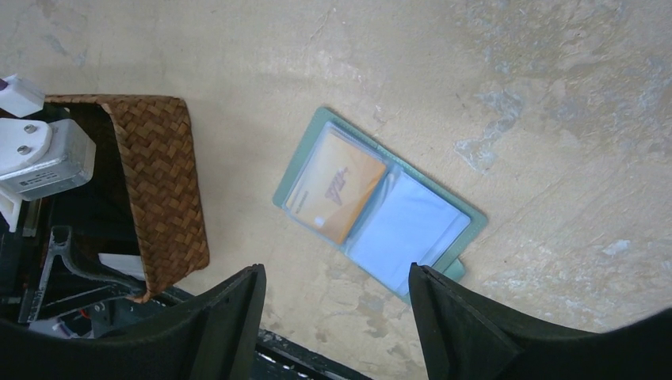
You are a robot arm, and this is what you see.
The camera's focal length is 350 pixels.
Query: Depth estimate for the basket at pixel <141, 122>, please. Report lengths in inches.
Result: 11.5 in
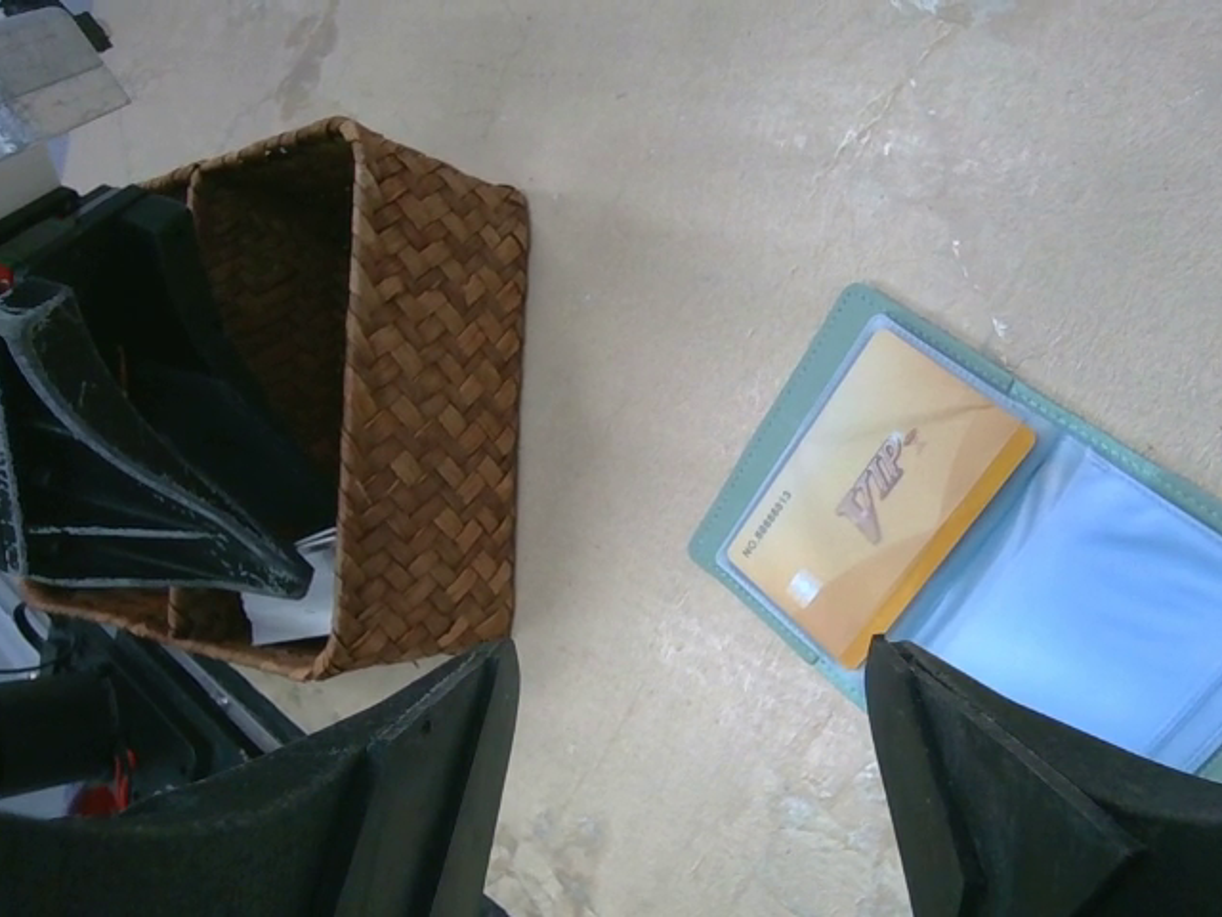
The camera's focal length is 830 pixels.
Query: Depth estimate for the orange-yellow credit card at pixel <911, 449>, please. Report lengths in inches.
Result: 9.2 in
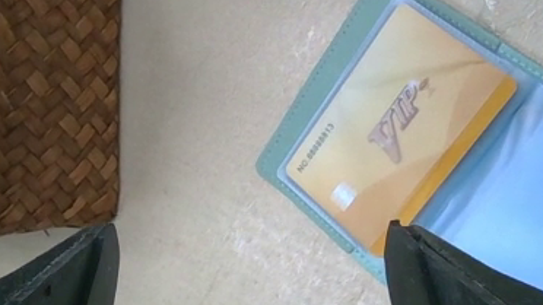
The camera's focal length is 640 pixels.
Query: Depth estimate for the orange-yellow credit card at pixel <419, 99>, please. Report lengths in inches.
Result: 9.5 in
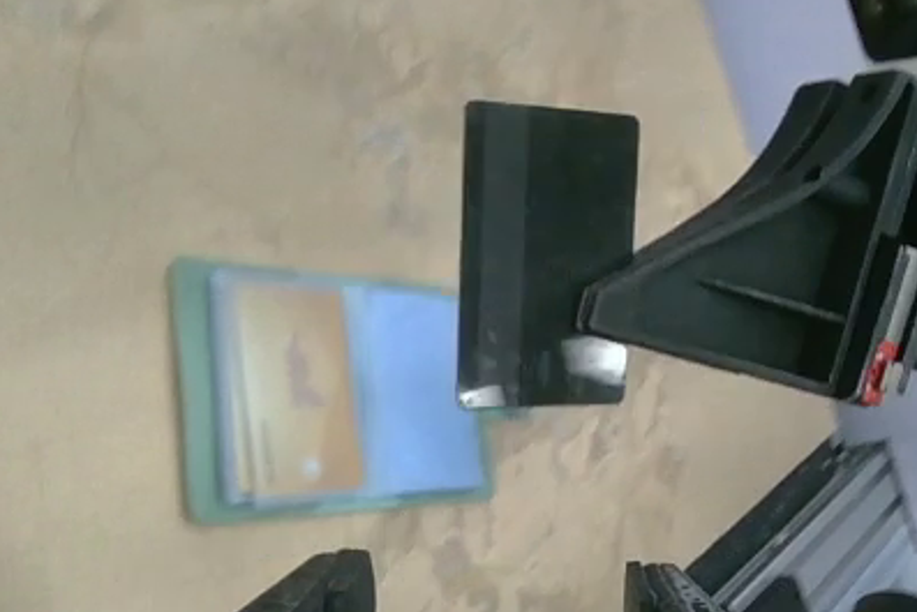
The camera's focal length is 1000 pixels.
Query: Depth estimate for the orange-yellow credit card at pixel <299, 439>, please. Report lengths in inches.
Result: 16.2 in
